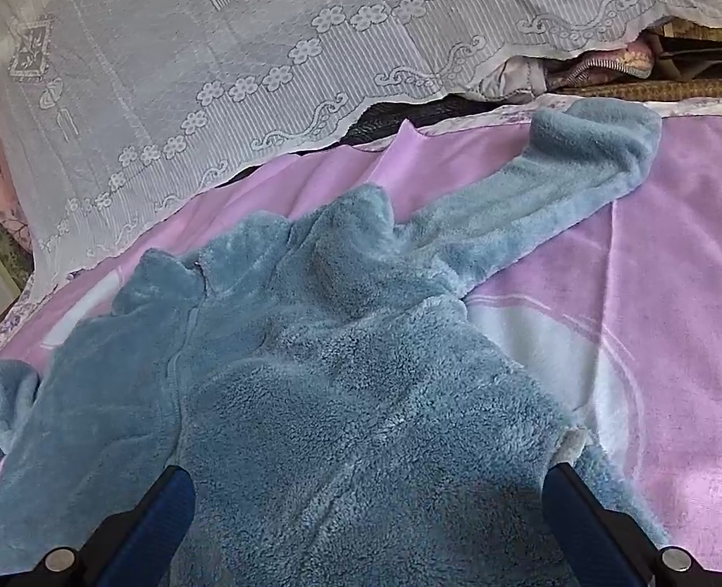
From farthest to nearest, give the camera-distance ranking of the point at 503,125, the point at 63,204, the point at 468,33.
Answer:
the point at 63,204 > the point at 468,33 > the point at 503,125

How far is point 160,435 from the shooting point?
0.703ft

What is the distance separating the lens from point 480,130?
42.6cm

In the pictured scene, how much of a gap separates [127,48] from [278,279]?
2.083ft

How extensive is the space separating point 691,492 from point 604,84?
559 mm

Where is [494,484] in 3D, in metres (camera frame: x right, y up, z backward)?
(0.040, -0.056, -0.116)

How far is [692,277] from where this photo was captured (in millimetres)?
180

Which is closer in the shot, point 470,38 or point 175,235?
point 470,38

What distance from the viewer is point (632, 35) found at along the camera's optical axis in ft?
1.31

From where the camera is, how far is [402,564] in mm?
104

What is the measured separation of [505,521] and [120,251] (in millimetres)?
817

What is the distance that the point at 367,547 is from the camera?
11.3 cm

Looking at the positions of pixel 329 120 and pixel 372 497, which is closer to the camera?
pixel 372 497

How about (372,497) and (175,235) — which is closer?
(372,497)

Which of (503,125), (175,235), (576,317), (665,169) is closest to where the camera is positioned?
(576,317)

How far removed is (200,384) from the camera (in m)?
0.23

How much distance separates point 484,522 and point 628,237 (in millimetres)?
204

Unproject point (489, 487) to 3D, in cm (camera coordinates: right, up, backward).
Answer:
(3.8, -5.7, -11.6)

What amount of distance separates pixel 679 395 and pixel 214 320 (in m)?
0.29

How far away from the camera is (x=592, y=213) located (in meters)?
0.26

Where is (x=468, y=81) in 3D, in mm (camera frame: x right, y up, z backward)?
(145, 297, -538)

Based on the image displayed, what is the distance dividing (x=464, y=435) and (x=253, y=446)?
0.304ft

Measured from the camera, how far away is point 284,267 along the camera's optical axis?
32.8 centimetres
